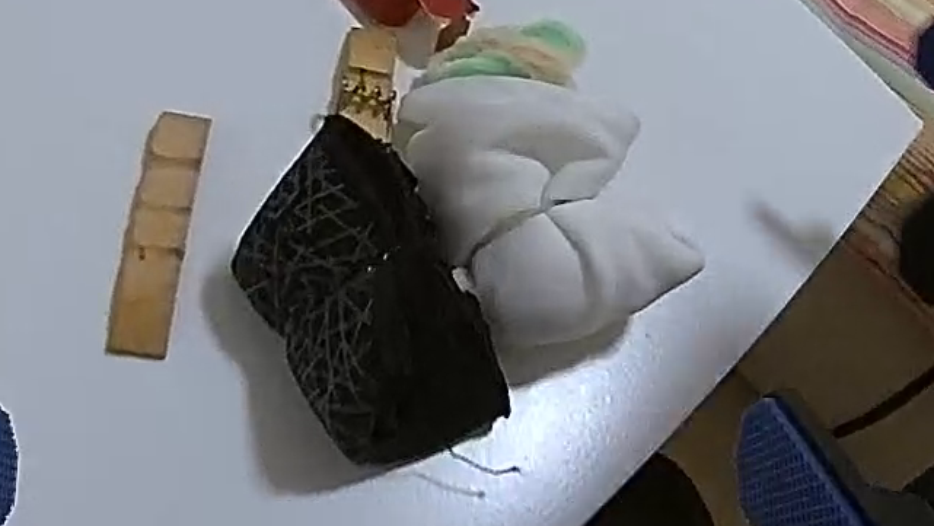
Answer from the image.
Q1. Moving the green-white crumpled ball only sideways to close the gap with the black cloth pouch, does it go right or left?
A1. Left

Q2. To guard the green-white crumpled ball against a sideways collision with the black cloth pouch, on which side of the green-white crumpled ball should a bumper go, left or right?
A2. Left

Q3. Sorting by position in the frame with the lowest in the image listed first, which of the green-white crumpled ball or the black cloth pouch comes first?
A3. The black cloth pouch

